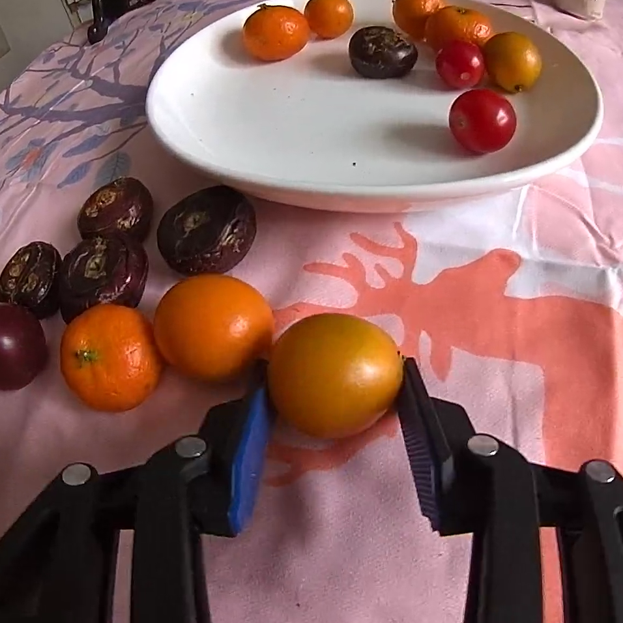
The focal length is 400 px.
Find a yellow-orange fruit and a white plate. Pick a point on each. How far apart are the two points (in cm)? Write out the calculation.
Yellow-orange fruit: at (335, 374), depth ≈ 10.0 cm
White plate: at (278, 150), depth ≈ 18.8 cm
Gap in the image plane ≈ 8.9 cm
Depth gap = 18.8 − 10.0 = 8.8 cm
Distance = √(gap in the image plane² + depth gap²) = √(8.9² + 8.8²) = 12.5 cm
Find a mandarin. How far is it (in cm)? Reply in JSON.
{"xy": [109, 356], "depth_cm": 11.0}
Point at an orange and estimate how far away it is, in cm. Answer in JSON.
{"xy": [213, 326], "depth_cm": 11.3}
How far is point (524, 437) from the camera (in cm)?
11.0
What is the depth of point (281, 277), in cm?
15.3
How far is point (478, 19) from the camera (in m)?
0.209
